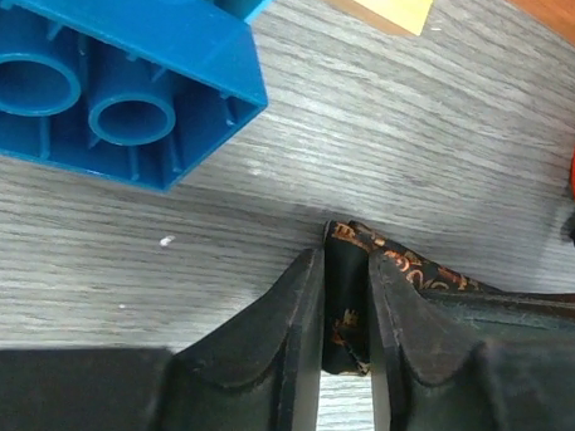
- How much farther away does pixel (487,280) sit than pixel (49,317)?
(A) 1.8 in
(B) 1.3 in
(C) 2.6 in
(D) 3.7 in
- C
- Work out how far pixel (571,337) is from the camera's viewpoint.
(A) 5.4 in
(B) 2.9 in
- A
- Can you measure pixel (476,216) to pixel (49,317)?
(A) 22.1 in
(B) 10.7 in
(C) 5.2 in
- C
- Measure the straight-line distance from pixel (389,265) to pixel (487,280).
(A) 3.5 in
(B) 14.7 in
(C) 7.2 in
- A
